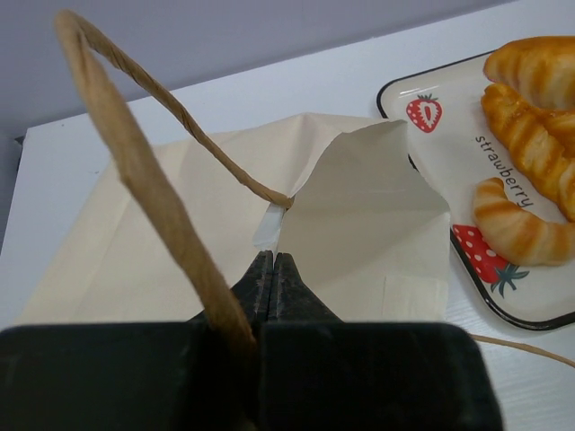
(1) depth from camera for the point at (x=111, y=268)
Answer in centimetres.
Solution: 38.6 cm
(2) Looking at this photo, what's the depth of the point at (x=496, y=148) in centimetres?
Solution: 43.2 cm
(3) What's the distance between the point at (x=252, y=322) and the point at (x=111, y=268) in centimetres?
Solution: 36.4 cm
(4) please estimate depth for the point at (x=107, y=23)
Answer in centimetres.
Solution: 46.7 cm
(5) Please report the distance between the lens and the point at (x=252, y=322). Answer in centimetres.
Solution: 7.7 cm
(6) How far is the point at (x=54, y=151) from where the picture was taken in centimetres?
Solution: 53.7 cm
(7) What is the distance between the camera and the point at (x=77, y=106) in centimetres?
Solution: 56.6 cm
